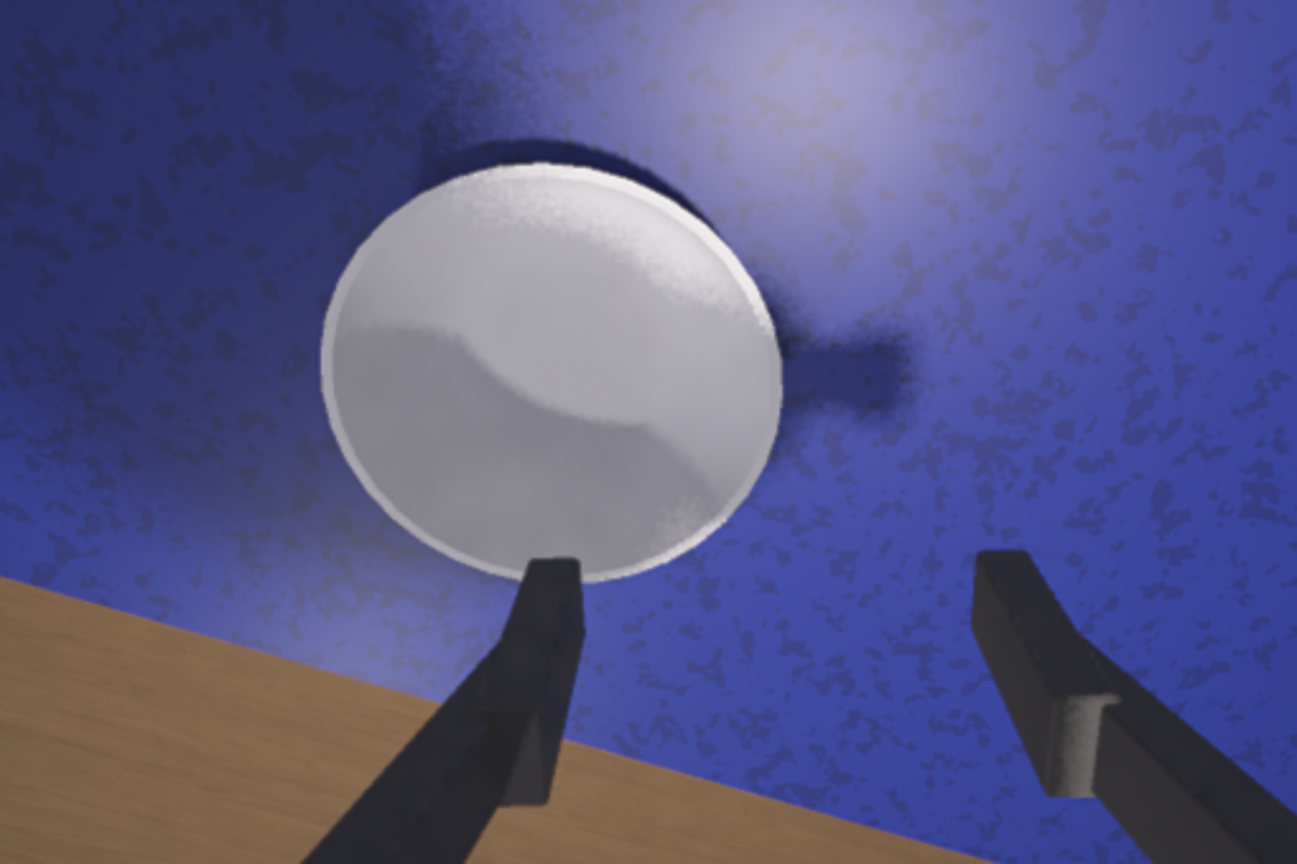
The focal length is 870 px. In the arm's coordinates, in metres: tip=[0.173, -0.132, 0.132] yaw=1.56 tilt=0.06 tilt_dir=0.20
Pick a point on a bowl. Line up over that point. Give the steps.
Bowl: pixel (551, 373)
Where the gripper would land: (750, 380)
Gap right in the picture ≈ -0.062 m
Gap up in the picture ≈ -0.005 m
Picture right, in the arm's axes = (cos(yaw), sin(yaw)) = (cos(1.56), sin(1.56)) = (0.011, 1.000)
Picture up, in the arm's axes = (-sin(yaw), cos(yaw)) = (-1.000, 0.011)
Move = gap right * picture right + gap up * picture up = -0.062 * (0.011, 1.000) + (-0.005) * (-1.000, 0.011) = (0.004, -0.062) m
Target = tip + move = (0.173, -0.132) + (0.004, -0.062) = (0.177, -0.194) m
Distance to move = sqrt(0.004^2 + (-0.062)^2) = 0.062 m
Lined up already (within 0.02 m)? 0.062 >= 0.02, so no
